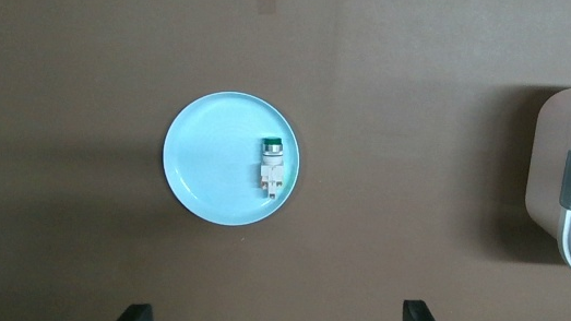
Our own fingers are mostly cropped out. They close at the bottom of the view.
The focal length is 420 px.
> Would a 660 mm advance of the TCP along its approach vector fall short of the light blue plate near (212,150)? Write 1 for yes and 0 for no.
0
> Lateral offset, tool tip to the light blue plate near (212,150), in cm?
12.1 left
